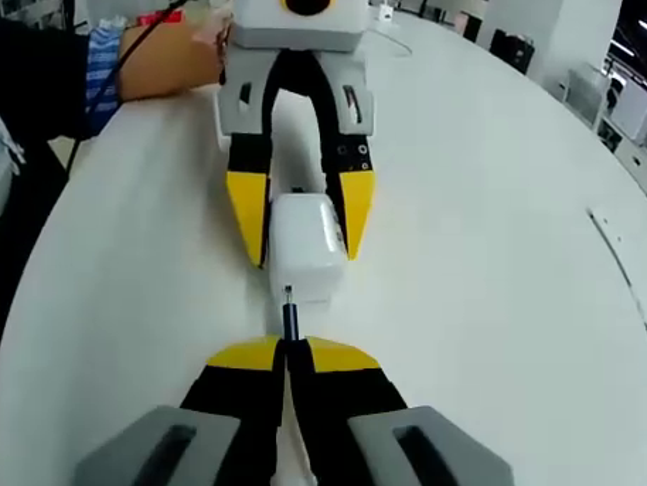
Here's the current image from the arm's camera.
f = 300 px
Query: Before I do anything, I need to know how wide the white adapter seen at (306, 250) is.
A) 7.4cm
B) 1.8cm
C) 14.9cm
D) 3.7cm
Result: D
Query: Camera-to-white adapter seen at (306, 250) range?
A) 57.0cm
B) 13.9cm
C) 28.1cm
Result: B
